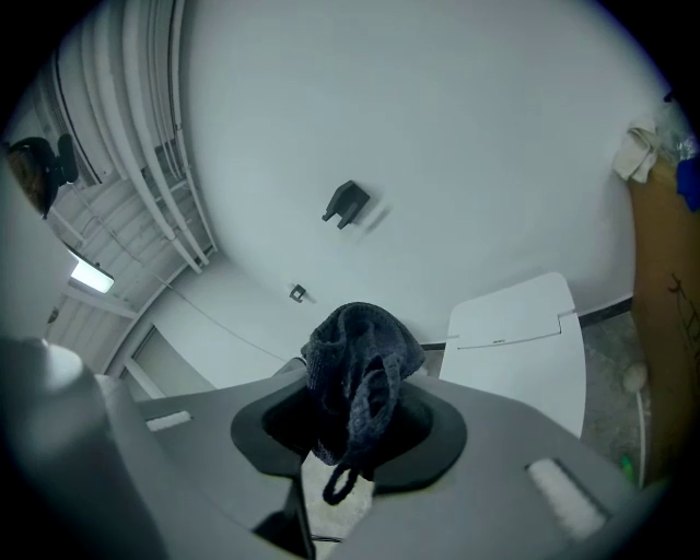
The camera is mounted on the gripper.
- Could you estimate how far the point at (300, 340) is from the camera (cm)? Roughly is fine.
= 245
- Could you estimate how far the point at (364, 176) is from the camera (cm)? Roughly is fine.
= 52
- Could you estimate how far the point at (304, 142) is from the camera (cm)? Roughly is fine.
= 51
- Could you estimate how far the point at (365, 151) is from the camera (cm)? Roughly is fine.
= 45
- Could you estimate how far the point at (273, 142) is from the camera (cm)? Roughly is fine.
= 56
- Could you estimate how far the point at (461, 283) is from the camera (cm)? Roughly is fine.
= 63
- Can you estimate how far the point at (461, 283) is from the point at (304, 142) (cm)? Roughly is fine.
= 86
